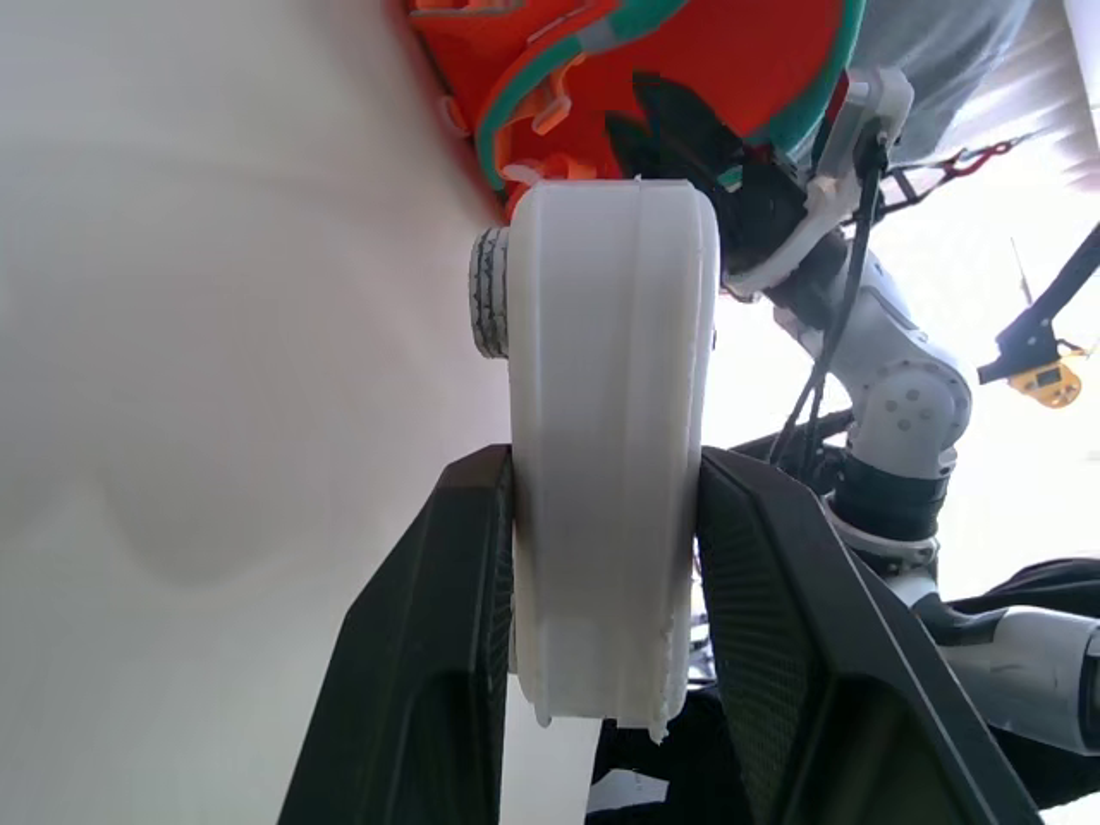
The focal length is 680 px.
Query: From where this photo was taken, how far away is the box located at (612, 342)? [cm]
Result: 8.1 centimetres
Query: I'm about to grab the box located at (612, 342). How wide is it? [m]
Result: 0.023 metres
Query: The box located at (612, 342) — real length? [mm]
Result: 77 millimetres
